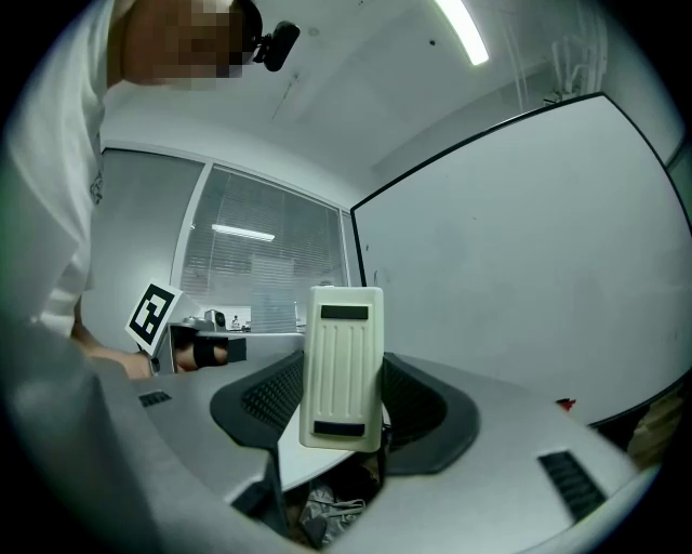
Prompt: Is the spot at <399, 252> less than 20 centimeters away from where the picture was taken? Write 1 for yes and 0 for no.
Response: 0

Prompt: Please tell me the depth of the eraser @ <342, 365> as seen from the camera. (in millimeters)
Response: 95 millimeters.

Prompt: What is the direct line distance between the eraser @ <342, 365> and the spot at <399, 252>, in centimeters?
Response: 49.2 centimeters.

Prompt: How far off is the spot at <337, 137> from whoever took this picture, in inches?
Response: 79.8 inches.

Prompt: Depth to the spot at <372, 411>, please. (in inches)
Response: 3.2 inches.

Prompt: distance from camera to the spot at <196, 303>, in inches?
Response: 27.9 inches.

